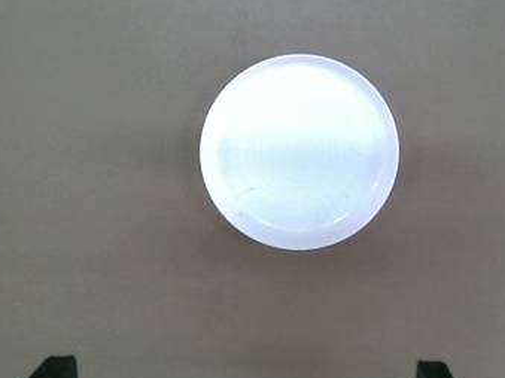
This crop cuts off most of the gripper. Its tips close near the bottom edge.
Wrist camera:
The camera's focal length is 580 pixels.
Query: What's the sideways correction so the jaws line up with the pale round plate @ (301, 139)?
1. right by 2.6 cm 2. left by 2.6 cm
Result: 1
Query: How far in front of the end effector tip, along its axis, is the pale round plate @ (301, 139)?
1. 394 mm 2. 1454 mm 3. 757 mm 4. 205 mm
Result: 1
